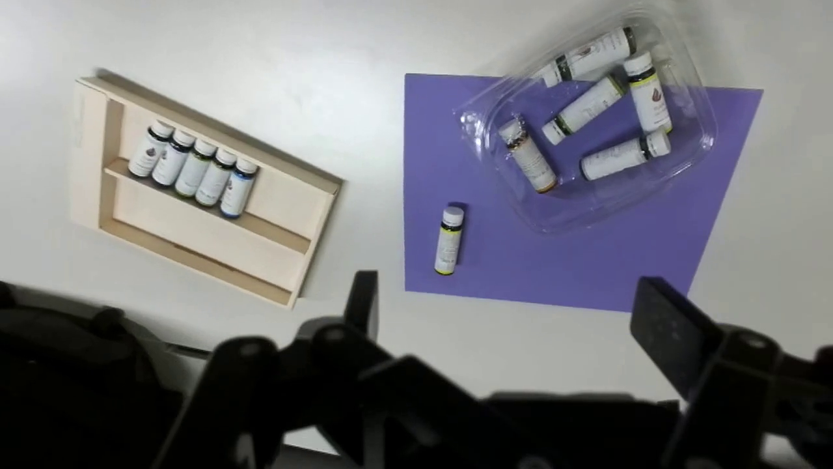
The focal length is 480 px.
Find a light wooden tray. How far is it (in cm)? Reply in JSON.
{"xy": [198, 228], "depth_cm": 58.5}
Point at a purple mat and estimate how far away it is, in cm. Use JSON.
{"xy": [553, 274], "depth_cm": 55.6}
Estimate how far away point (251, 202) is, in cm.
55.7
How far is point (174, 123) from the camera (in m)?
0.495
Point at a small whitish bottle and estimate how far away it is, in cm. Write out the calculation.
Pixel: (448, 241)
Endpoints: (443, 275), (454, 205)
Span in pixels = sqrt((454 - 443)**2 + (275 - 205)**2) = 71 px
True span ~ 8.3 cm
Distance = focal length * true span / span in pixels = 480 * 8.3 / 71 = 56.1 cm
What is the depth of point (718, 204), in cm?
49.1
